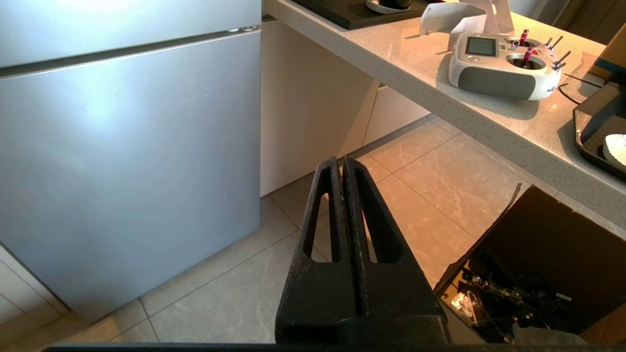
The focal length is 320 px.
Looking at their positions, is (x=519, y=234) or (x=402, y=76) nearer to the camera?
(x=402, y=76)

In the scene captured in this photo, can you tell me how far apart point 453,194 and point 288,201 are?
2.617 ft

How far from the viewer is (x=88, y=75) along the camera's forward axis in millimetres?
557

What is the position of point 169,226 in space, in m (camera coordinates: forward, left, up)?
(0.910, 0.414, -0.143)

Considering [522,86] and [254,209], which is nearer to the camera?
[522,86]

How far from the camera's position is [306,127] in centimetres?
117.6

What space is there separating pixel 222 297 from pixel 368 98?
951mm

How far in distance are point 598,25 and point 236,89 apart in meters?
2.334

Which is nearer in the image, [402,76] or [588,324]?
[402,76]

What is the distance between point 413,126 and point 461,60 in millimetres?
1467

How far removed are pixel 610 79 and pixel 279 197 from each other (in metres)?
1.106

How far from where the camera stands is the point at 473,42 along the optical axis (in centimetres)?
53.1

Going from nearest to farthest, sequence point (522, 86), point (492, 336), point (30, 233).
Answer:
point (522, 86)
point (30, 233)
point (492, 336)

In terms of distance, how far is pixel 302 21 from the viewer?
66.9 cm

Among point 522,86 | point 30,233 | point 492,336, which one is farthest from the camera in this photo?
point 492,336

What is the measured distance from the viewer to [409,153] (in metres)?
1.715

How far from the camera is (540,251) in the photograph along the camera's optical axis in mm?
1104

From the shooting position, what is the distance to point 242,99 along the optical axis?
2.660 feet

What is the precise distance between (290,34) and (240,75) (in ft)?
0.711

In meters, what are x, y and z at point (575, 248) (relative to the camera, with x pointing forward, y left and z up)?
(1.022, -0.852, -0.234)

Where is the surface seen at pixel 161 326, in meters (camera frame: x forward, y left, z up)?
(0.986, 0.478, -0.469)

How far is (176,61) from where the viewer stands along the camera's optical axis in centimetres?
64.4

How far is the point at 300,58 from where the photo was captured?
954mm
